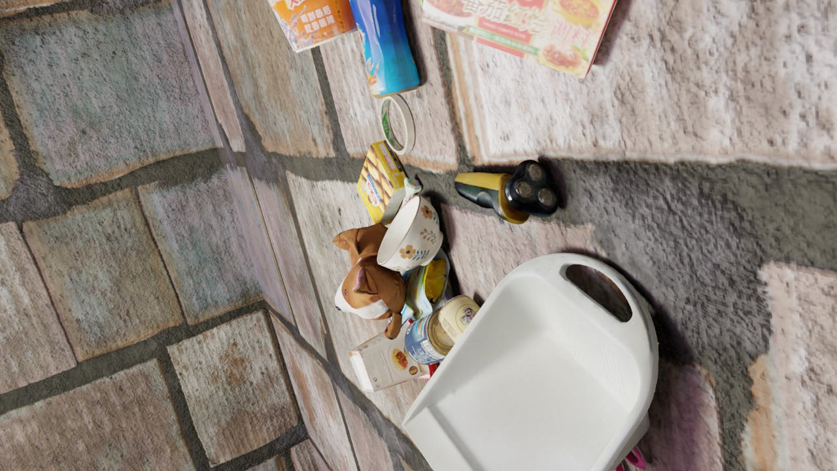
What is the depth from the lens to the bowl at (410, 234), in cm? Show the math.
Opposite edges: (430, 202), (385, 267)
Physical size across the view ≈ 11.3 cm
Size in pixels = √((430 − 385)² + (267 − 202)²) = 79 px
Focal length ≈ 600 px
Distance = focal length × physical size ÷ size in pixels = 600 × 11.3 ÷ 79 = 85.8 cm
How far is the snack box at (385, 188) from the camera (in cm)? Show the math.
Opposite edges: (393, 152), (372, 221)
Physical size across the view ≈ 11.7 cm
Size in pixels = √((393 − 372)² + (221 − 152)²) = 72 px
Distance = focal length × physical size ÷ size in pixels = 600 × 11.7 ÷ 72 = 97.5 cm
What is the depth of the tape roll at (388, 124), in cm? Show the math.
Opposite edges: (393, 94), (404, 155)
Physical size across the view ≈ 8.9 cm
Size in pixels = √((404 − 393)² + (155 − 94)²) = 62 px
Distance = focal length × physical size ÷ size in pixels = 600 × 8.9 ÷ 62 = 86.1 cm
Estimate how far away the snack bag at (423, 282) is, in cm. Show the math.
Opposite edges: (442, 250), (403, 324)
Physical size across the view ≈ 13.1 cm
Size in pixels = √((442 − 403)² + (324 − 250)²) = 84 px
Distance = focal length × physical size ÷ size in pixels = 600 × 13.1 ÷ 84 = 93.6 cm
